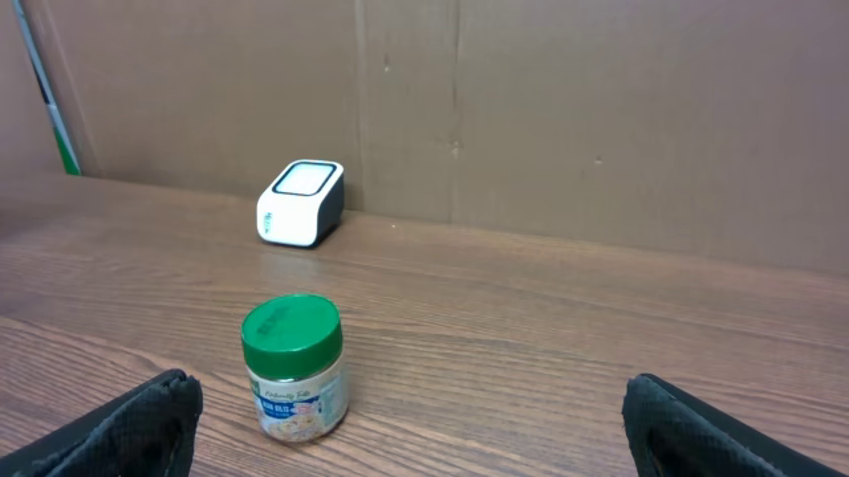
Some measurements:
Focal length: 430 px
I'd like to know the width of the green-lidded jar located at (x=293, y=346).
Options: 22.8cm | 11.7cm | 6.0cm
6.0cm
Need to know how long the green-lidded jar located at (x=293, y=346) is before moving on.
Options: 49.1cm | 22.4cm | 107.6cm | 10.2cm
10.2cm
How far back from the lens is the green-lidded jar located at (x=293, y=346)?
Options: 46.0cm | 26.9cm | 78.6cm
26.9cm
